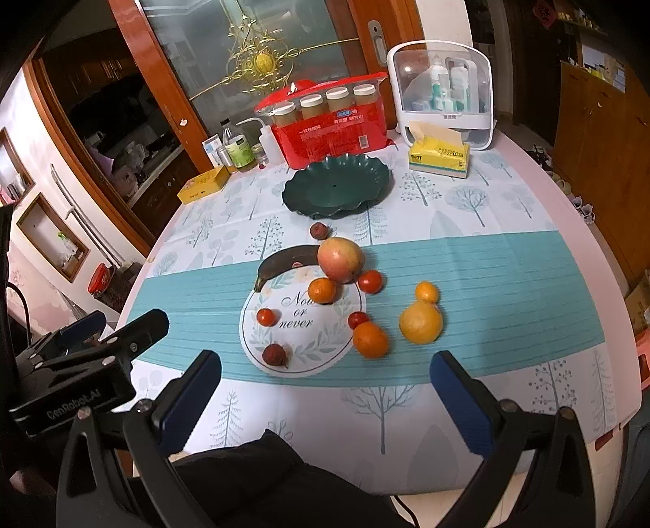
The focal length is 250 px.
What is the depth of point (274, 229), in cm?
50.6
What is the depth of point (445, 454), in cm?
20.3
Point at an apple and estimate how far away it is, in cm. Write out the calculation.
Position in the image: (340, 260)
Edge pixels: (318, 249), (361, 270)
Span in the image = √((361 − 318)² + (270 − 249)²) = 48 px
Actual span ≈ 6.6 cm
Distance = focal length × actual span ÷ span in the image = 250 × 6.6 ÷ 48 = 34.4 cm
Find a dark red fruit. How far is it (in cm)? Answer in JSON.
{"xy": [275, 354], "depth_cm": 31.4}
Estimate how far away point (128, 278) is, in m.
1.30
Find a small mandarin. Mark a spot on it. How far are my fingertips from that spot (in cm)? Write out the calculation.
Where the fingertips would meet: at (327, 348), depth ≈ 12.9 cm
Small mandarin: at (322, 291), depth ≈ 34.3 cm
Forward = object depth − fingertip depth = 34.3 − 12.9 = 21.4 cm
Right of the fingertips ≈ -0.6 cm
Down from the fingertips ≈ -2.1 cm
Straight-line distance = √(forward² + right² + down²) = √(21.4² + (-0.6)² + (-2.1)²) = 21.5 cm
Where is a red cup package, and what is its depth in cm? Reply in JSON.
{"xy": [331, 120], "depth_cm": 51.3}
